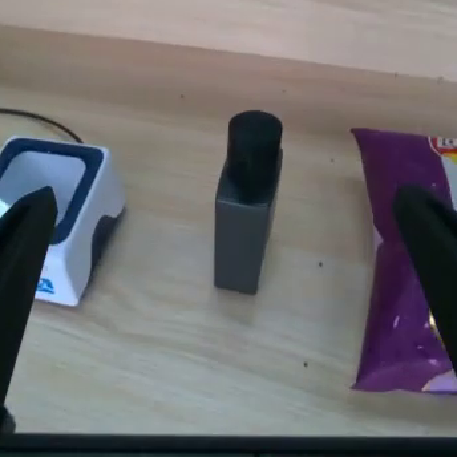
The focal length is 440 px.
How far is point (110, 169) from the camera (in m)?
0.345
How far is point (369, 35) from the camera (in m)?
0.492
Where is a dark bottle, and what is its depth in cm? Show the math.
Position in the image: (245, 199)
Endpoints: (215, 196), (274, 205)
Apparent size = sqrt((274 - 215)^2 + (205 - 196)^2) = 60 px
Actual size ≈ 3.5 cm
Distance = focal length * actual size / apparent size = 440 * 3.5 / 60 = 25.7 cm
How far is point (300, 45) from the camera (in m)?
0.521
